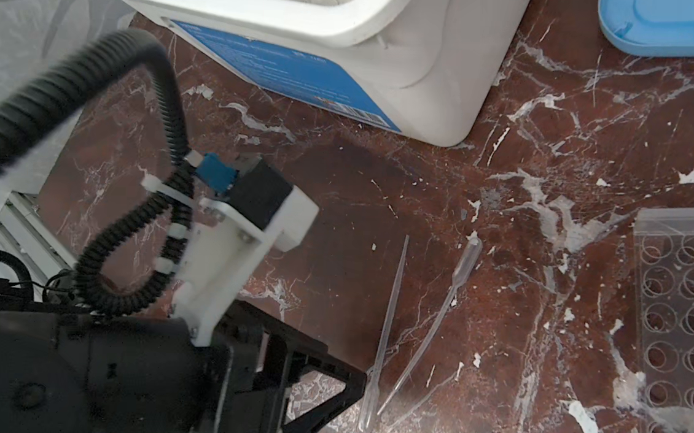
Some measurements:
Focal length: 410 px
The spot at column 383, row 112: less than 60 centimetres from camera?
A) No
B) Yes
B
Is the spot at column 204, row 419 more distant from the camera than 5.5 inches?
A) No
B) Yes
B
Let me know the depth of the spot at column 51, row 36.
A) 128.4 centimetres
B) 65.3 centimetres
B
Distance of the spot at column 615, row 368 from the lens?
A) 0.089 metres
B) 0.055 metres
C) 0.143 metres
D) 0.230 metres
D
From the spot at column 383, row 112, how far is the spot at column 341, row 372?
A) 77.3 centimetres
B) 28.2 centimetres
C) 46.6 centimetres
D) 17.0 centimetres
D
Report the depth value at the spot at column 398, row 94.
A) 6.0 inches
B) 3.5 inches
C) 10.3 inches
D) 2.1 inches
C
